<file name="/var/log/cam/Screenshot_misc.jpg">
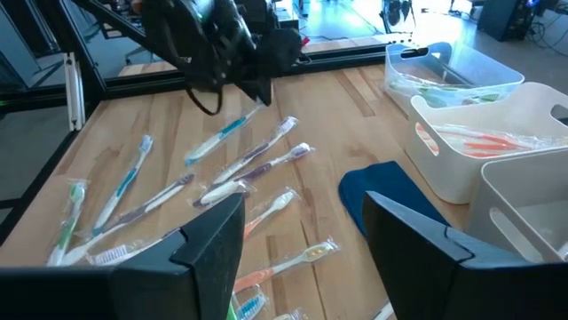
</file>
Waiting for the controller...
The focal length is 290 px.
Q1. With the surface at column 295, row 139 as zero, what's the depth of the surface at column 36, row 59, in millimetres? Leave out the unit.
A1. 2597

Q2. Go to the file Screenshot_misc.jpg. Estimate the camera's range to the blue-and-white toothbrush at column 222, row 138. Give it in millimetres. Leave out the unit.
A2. 486

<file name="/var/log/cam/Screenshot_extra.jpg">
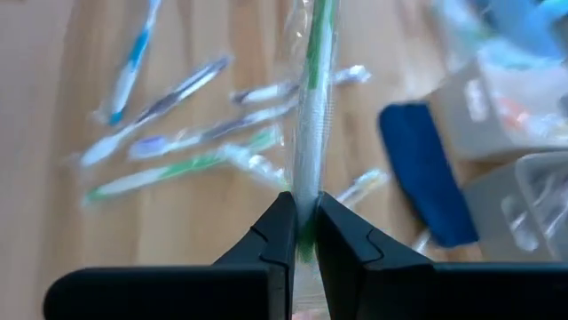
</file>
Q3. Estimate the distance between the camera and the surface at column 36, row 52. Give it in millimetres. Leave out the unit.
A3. 279

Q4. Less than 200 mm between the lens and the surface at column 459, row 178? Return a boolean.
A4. false

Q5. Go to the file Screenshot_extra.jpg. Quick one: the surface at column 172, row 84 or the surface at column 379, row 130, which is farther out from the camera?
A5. surface at column 379, row 130

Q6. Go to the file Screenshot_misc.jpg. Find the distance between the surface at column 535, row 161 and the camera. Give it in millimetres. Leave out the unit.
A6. 294

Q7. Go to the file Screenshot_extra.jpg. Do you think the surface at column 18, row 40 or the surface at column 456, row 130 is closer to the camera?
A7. surface at column 18, row 40

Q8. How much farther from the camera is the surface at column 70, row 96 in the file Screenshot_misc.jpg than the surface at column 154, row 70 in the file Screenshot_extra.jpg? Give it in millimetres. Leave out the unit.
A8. 235

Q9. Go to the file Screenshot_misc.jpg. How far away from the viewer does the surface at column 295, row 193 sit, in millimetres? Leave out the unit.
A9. 380

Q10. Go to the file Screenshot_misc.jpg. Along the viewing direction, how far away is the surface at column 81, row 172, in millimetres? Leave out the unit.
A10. 442

